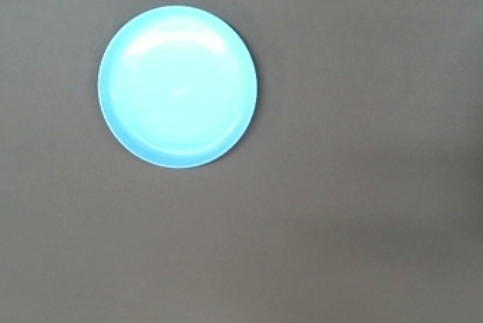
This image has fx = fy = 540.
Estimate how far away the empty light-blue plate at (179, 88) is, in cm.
61.7
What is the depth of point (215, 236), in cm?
65.9
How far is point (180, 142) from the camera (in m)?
0.64
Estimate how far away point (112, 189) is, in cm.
65.7
